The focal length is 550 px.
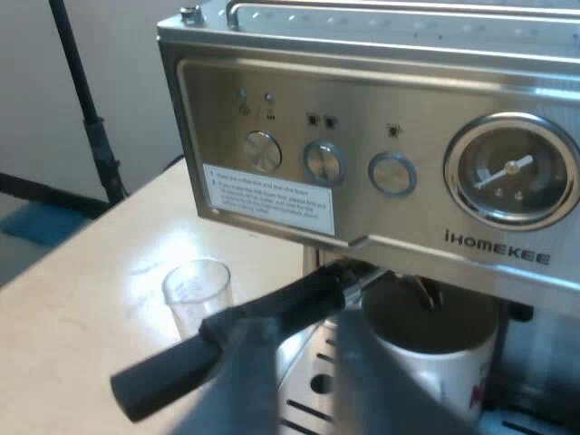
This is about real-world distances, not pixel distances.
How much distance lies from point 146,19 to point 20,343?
3.154 feet

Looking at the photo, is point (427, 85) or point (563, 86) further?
point (427, 85)

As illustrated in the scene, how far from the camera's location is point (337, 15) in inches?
8.72

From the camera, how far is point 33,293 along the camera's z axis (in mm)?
602

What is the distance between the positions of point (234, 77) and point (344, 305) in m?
0.129

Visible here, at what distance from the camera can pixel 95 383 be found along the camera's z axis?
493 mm

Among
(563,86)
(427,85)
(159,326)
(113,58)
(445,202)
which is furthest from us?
(113,58)

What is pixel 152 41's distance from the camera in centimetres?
132.2

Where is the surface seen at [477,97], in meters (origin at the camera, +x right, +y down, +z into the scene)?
(0.061, -0.044, 0.189)

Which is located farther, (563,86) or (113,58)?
(113,58)

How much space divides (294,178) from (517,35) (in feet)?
0.341

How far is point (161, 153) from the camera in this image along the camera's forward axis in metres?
1.534

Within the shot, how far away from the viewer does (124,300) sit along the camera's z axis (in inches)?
22.82

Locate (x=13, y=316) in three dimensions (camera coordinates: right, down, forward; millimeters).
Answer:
(-292, 92, 573)

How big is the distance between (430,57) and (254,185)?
0.338ft

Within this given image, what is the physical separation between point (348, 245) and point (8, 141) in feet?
6.300

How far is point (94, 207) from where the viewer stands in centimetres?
184.4

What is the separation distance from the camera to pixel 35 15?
1.469 m

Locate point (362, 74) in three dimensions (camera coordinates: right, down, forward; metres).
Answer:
(0.024, -0.056, 0.205)

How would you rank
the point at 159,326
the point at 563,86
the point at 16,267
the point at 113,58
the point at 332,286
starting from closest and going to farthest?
the point at 563,86, the point at 332,286, the point at 159,326, the point at 113,58, the point at 16,267

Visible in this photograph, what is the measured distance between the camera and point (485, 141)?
0.198 metres

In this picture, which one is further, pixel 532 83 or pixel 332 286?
pixel 332 286

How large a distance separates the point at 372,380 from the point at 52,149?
74.27 inches
